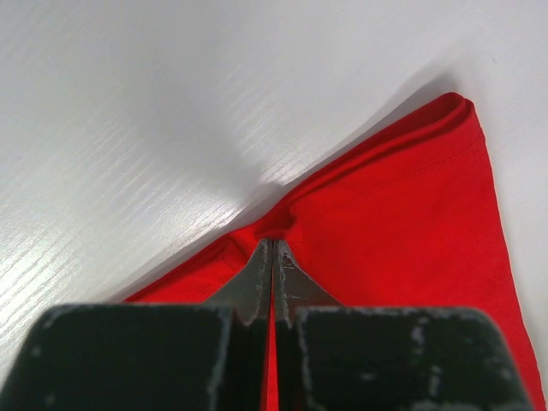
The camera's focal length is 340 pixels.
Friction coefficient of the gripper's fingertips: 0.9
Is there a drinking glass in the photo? No, there is no drinking glass in the photo.
Is the distance from the camera to pixel [144, 247] smaller than the distance from the camera to pixel [53, 27]? no
Which is nearest the camera out of the red cloth @ [402, 223] and pixel [494, 281]? Reply in plain English. Between the red cloth @ [402, 223] and pixel [494, 281], the one closer to the camera is the red cloth @ [402, 223].
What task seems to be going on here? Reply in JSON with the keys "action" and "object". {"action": "grasping", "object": "red fabric"}
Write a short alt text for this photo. A dark two-fingered gripper pinches the edge of a red piece of fabric on a pale surface.
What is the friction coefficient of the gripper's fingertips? The friction coefficient of the gripper's fingertips is 0.9.
Of pixel [124, 60] and pixel [365, 126], which lies nearer to the camera? Reply in plain English. Out of pixel [124, 60] and pixel [365, 126], closest to the camera is pixel [124, 60].
How far into the scene is pixel [531, 360], counting from the camera? Reply in plain English. The depth of pixel [531, 360] is 270 millimeters.
